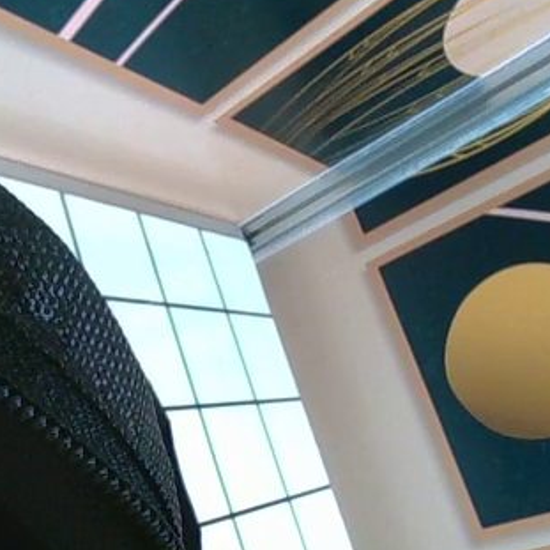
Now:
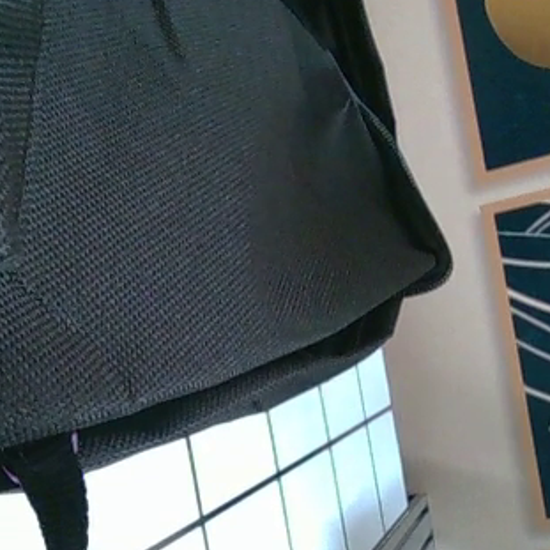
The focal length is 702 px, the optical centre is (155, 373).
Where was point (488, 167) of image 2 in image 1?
[483, 525]
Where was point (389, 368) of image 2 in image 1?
out of view
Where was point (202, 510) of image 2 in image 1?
out of view
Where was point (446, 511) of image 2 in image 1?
out of view
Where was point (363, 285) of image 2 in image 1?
out of view
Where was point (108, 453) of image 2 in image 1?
out of view
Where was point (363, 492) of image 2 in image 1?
out of view
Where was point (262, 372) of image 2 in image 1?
out of view
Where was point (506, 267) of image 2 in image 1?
out of view
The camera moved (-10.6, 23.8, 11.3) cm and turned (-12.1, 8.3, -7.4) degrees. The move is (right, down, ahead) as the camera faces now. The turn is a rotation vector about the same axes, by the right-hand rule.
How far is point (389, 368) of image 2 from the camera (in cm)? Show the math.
Same point in image 1: out of view, so can't triangulate
Estimated depth ≈ 74.2 cm
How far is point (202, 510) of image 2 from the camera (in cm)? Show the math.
Same point in image 1: out of view, so can't triangulate
Estimated depth ≈ 34.8 cm
